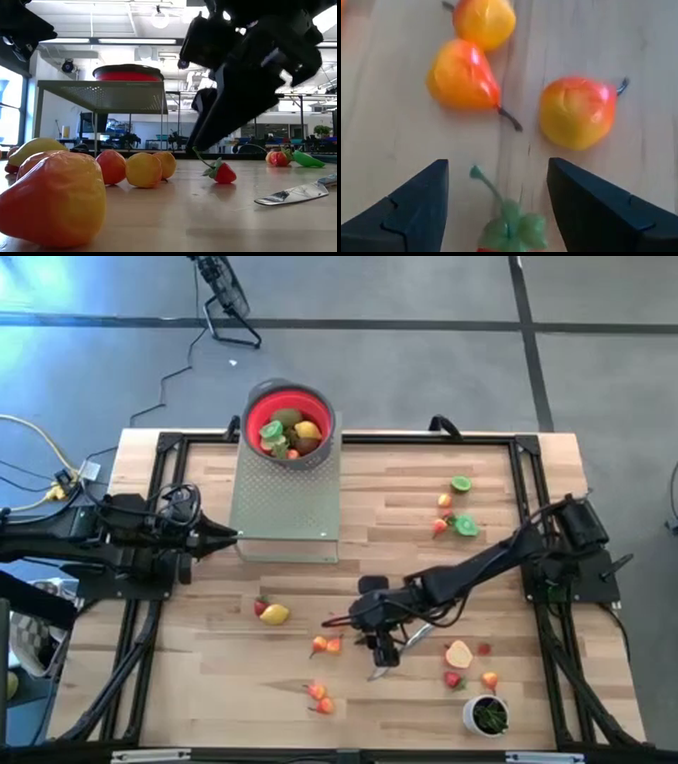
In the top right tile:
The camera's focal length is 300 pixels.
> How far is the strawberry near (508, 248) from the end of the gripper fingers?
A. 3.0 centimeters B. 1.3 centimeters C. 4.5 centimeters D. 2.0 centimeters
A
